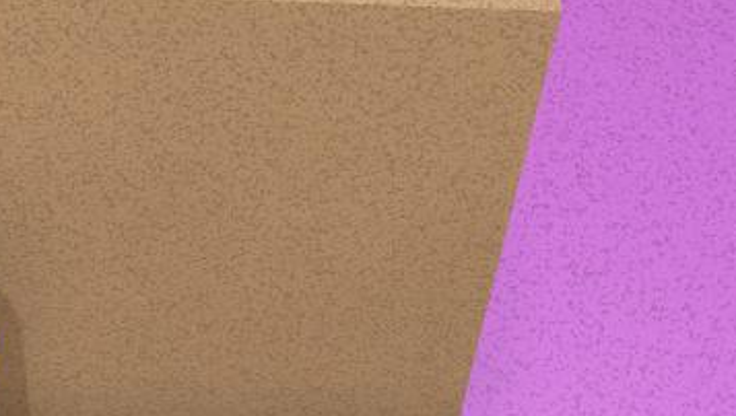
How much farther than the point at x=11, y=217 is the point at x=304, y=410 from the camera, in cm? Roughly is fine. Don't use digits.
Nine centimetres

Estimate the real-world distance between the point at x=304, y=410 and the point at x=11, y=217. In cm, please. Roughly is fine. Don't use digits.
Fourteen centimetres

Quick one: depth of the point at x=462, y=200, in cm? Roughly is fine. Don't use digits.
Fifty-three centimetres

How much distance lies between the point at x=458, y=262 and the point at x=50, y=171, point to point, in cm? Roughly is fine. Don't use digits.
Twelve centimetres

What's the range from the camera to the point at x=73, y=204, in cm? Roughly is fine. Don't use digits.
Fifty-two centimetres

